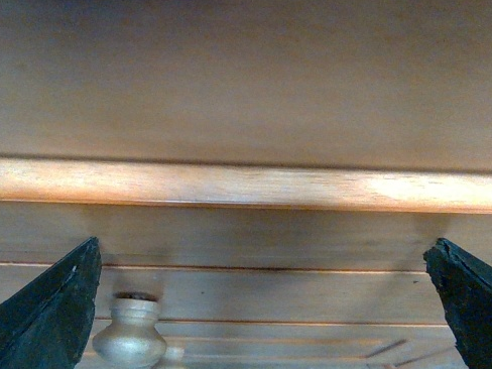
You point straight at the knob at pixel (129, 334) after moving 0.037 metres to the left and 0.036 metres down.
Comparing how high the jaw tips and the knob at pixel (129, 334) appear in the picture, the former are higher.
